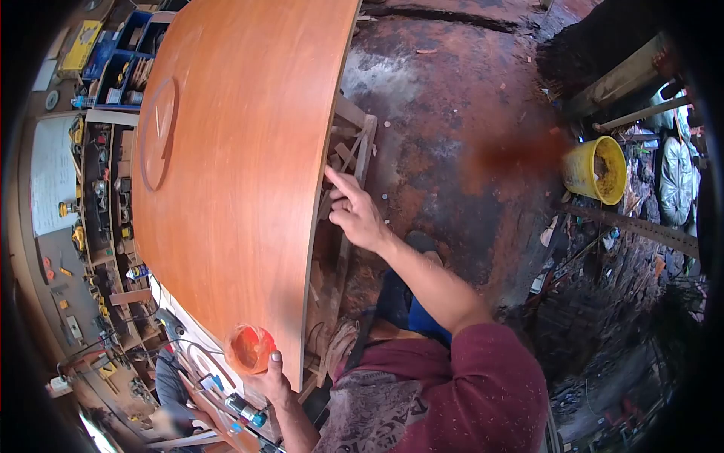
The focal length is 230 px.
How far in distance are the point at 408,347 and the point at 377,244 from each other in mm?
238

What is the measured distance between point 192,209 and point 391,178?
966mm

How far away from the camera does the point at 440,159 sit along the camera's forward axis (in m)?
1.127

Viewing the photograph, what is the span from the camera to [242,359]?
0.305 m

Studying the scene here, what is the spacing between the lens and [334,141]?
1264 millimetres

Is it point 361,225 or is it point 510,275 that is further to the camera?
point 510,275

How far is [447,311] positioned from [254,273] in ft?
1.309

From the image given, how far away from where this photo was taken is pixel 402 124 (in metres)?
1.148

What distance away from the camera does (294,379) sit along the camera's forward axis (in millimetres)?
483

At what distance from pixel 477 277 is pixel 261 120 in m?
1.300

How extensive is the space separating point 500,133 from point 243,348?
1.317m

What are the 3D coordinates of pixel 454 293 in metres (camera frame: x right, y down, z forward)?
(0.159, 0.124, 0.366)

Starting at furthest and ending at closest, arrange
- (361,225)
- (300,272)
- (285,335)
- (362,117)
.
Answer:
1. (362,117)
2. (285,335)
3. (300,272)
4. (361,225)

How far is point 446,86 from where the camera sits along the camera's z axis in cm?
104.3

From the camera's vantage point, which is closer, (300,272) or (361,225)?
(361,225)

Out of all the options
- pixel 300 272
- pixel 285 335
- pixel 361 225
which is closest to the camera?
pixel 361 225

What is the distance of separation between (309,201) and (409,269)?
0.203 meters

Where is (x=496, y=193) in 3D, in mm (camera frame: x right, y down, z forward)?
(695, -148, 1052)

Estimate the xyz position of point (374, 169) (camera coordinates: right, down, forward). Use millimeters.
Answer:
(66, -289, 1247)

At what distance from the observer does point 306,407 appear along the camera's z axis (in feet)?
5.073

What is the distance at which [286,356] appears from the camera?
18.67 inches

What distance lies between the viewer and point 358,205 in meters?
0.362
